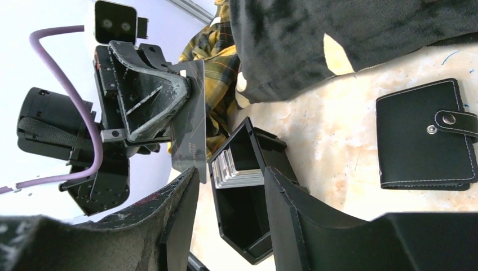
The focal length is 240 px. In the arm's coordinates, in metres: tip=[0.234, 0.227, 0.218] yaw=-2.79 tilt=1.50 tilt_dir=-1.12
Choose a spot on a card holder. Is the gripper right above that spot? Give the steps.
Card holder: at (427, 129)
Where the gripper would land: (387, 222)
Gap right in the image ≈ 0.071 m
Gap up in the image ≈ 0.072 m
Image right, in the arm's axes = (cos(yaw), sin(yaw)) = (cos(-2.79), sin(-2.79)) = (-0.939, -0.344)
Image up, in the arm's axes = (-sin(yaw), cos(yaw)) = (0.344, -0.939)
Move = gap right × image right + gap up × image up = 0.071 × (-0.939, -0.344) + 0.072 × (0.344, -0.939) = (-0.042, -0.092) m
New position = tip + move = (0.234, 0.227) + (-0.042, -0.092) = (0.192, 0.135) m
Distance to move = √((-0.042)² + (-0.092)²) = 0.101 m
Lined up (within 0.02 m)? 0.101 ≥ 0.02, so no
